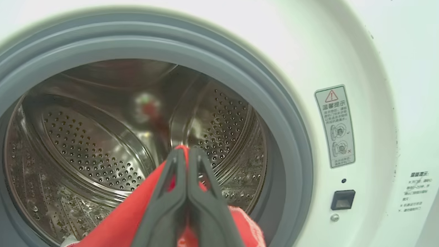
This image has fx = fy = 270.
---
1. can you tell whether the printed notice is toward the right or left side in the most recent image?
right
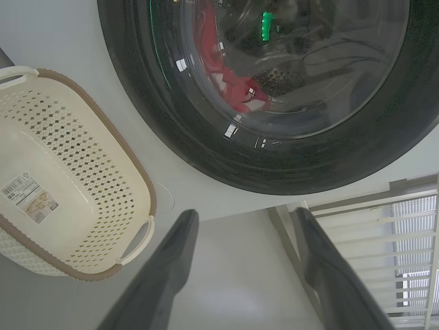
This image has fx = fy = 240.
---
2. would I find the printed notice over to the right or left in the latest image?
left
